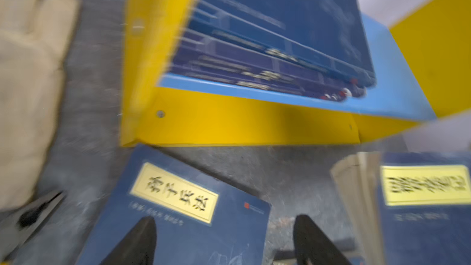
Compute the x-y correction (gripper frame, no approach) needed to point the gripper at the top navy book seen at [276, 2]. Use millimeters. 39 mm right / 88 mm up
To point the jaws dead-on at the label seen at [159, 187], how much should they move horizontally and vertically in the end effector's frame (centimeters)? 6.3 cm left / 7.7 cm down
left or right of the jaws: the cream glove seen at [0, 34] left
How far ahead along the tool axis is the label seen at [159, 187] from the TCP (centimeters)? 10.1 cm
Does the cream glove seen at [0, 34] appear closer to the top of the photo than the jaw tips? yes
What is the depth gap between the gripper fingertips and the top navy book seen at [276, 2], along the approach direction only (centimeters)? 9.0 cm
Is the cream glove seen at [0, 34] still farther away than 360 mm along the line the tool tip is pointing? no
